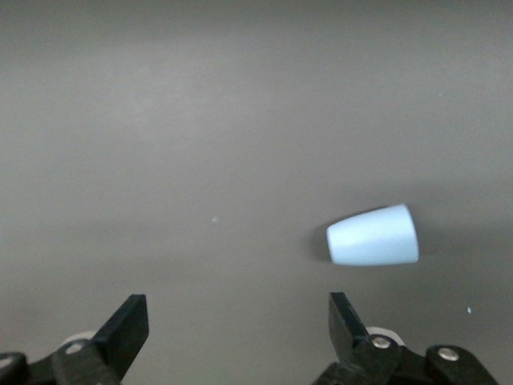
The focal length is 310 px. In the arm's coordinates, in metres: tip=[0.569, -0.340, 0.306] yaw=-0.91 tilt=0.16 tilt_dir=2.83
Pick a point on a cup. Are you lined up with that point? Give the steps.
Cup: at (373, 236)
Spot straight below the gripper: (278, 200)
Gap right in the image ~ 0.129 m
Gap up in the image ~ -0.037 m
Image right, in the arm's axes = (cos(yaw), sin(yaw)) = (cos(-0.91), sin(-0.91)) = (0.614, -0.790)
Image up, in the arm's axes = (-sin(yaw), cos(yaw)) = (0.790, 0.614)
Move = gap right * image right + gap up * image up = 0.129 * (0.614, -0.790) + (-0.037) * (0.790, 0.614) = (0.050, -0.125) m
New position = tip + move = (0.569, -0.340) + (0.050, -0.125) = (0.619, -0.465) m
Length of the move = sqrt(0.050**2 + (-0.125)**2) = 0.135 m
Lined up (within 0.02 m)? 0.135 >= 0.02, so no
